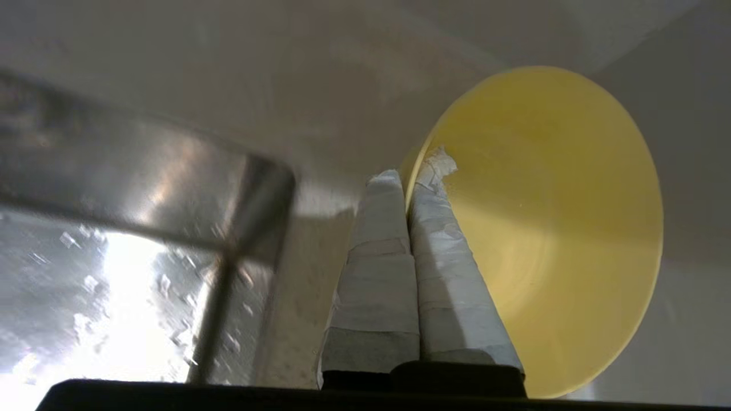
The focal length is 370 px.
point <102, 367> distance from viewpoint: 35 cm.
